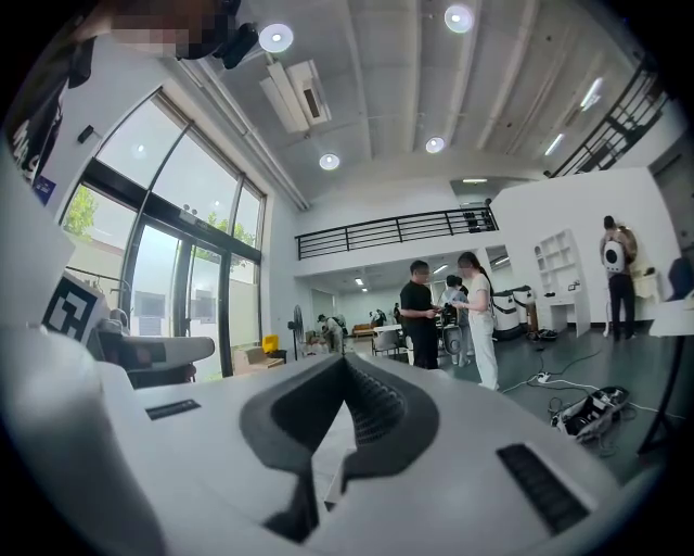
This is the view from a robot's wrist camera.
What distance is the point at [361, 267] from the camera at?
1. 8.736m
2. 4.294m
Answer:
2.
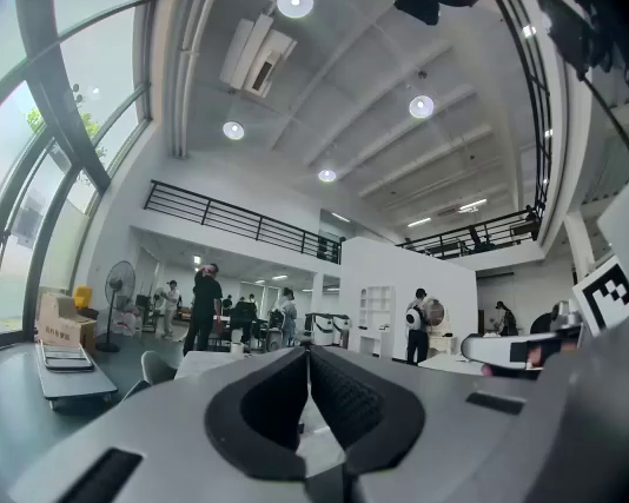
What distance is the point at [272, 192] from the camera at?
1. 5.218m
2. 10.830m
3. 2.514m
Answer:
1.
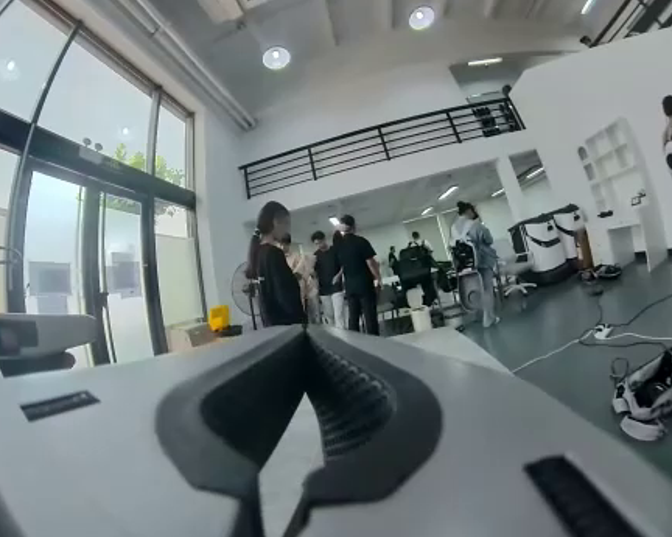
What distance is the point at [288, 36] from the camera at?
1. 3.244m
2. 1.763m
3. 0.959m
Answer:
1.
